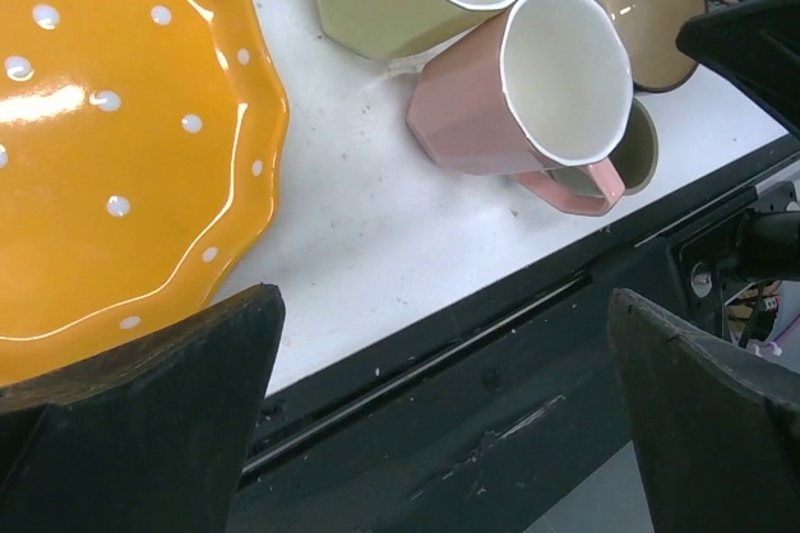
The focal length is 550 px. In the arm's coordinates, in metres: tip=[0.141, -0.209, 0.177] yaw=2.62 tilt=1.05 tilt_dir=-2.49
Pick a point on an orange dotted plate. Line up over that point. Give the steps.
Orange dotted plate: pixel (54, 138)
Going straight down, the gripper lands at: (276, 274)
Gap right in the picture ≈ -0.095 m
Gap up in the picture ≈ 0.054 m
Picture right, in the arm's axes = (cos(yaw), sin(yaw)) = (cos(2.62), sin(2.62)) = (-0.867, 0.498)
Picture up, in the arm's axes = (-sin(yaw), cos(yaw)) = (-0.498, -0.867)
Move = gap right × picture right + gap up × picture up = -0.095 × (-0.867, 0.498) + 0.054 × (-0.498, -0.867) = (0.055, -0.094) m
Target = tip + move = (0.141, -0.209) + (0.055, -0.094) = (0.196, -0.303) m
Length of the move = √(0.055² + (-0.094)²) = 0.109 m
Lined up to begin with (within 0.02 m)? 0.109 ≥ 0.02, so no
